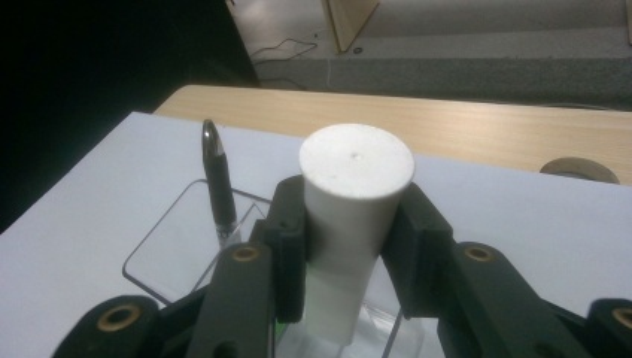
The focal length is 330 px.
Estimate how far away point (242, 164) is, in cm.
34.1
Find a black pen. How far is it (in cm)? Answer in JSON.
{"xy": [213, 155], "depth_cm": 14.2}
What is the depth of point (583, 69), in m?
1.216
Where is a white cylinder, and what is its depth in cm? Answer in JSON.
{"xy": [356, 160], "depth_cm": 7.9}
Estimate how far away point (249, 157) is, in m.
0.346
